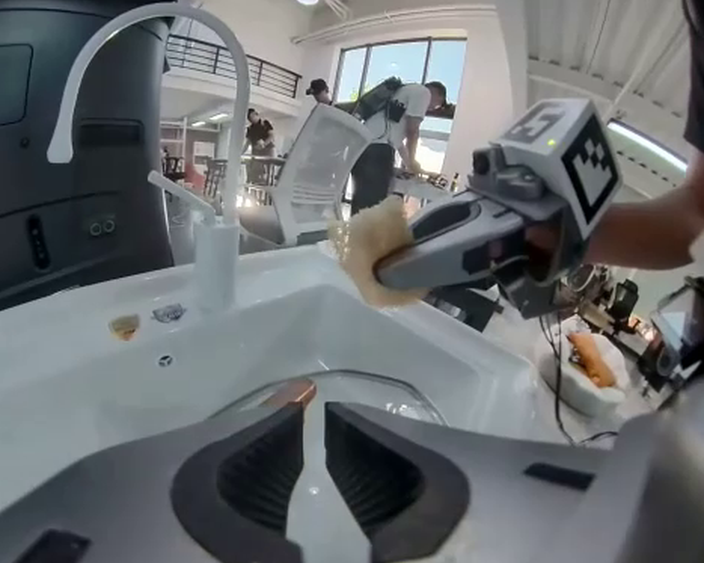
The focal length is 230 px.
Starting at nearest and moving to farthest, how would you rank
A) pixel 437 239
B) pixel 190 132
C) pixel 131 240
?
1. pixel 437 239
2. pixel 131 240
3. pixel 190 132

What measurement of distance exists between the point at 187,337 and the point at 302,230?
2.435 ft

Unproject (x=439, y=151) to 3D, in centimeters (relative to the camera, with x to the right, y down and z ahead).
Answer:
(181.4, -258.0, 417.8)

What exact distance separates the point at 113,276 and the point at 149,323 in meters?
0.24

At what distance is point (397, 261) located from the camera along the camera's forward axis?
15.4 centimetres

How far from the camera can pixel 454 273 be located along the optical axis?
0.15 m

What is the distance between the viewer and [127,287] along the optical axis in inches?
8.28

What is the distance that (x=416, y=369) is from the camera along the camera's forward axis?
336 mm

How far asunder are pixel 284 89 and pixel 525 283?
738.2 cm

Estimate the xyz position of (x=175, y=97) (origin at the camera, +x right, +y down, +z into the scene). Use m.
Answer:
(-3.763, -4.264, 3.315)

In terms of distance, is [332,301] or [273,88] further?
[273,88]

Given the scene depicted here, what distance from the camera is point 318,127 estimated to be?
0.72m

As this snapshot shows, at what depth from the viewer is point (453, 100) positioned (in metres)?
3.70

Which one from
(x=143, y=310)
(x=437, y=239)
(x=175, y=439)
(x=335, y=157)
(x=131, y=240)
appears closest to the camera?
(x=175, y=439)

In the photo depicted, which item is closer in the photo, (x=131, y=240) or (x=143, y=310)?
(x=143, y=310)

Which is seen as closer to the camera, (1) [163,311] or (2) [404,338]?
(1) [163,311]

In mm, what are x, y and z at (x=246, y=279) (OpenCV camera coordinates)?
(-170, -3, 340)

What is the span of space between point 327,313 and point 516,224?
0.34 m

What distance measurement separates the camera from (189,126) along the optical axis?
3.85m

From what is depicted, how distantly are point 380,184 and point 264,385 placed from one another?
160.9 cm

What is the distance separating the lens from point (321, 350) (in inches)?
16.66

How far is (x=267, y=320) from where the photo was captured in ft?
1.05

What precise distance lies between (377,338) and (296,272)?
188 millimetres
